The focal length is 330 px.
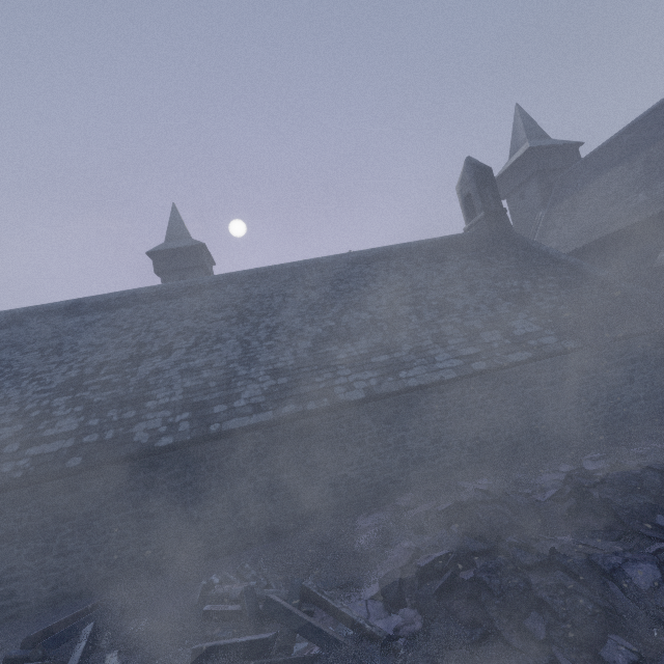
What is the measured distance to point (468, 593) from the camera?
14.2 ft

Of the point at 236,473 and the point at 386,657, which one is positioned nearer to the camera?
the point at 386,657

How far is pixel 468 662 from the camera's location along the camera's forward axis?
3.80 m

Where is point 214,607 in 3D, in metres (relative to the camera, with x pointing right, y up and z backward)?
(-1.88, -4.39, -5.30)

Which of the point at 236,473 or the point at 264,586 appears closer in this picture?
the point at 264,586

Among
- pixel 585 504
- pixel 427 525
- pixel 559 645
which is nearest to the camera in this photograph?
pixel 559 645

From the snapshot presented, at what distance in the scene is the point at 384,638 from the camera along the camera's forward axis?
173 inches

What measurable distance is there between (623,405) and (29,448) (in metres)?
16.3

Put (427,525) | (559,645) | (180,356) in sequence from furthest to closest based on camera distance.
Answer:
(180,356) > (427,525) > (559,645)

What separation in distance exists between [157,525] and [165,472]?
3.92 ft

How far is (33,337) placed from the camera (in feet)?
41.1

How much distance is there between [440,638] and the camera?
3914 mm

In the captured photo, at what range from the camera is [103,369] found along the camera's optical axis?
34.3ft

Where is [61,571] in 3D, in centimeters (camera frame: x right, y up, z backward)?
(-608, -538, -746)

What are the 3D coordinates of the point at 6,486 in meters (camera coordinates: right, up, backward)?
(-7.22, -3.42, -7.37)

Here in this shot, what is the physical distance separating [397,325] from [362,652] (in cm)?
845

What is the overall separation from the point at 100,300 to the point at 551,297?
1805 cm

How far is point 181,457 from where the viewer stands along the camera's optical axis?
8.12m

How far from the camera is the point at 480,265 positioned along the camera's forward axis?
46.9 ft

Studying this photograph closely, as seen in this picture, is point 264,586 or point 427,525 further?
point 427,525

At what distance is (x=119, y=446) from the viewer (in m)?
8.01

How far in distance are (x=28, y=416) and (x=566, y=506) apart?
503 inches

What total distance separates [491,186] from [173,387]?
56.8 feet
